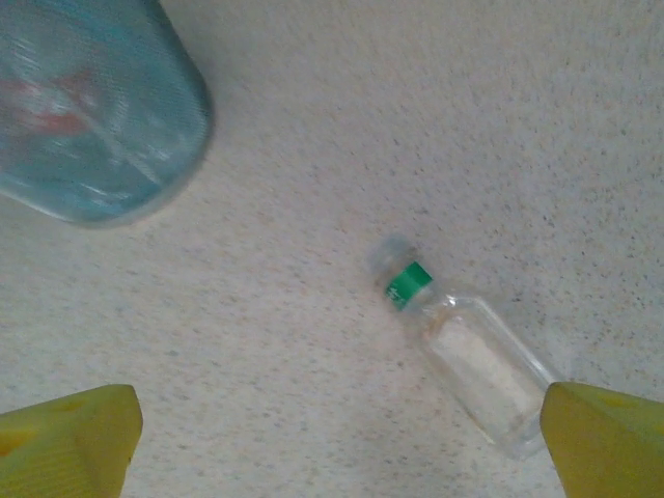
Q1. If you want to line up with the bin at pixel 93,114, is it a left or a right move? Tell me briefly.
A1. Left, as far as I can tell.

Q2. What's the tool-frame vertical offset between the gripper's line and the bin at pixel 93,114? A rough figure will do. Answer in a sentence.
A2. Go 3 cm up.

Q3. How far does the TCP still need to travel forward to reach the level of the bin at pixel 93,114? A rough figure will do. Tell me briefly.
A3. Something like 23 cm.

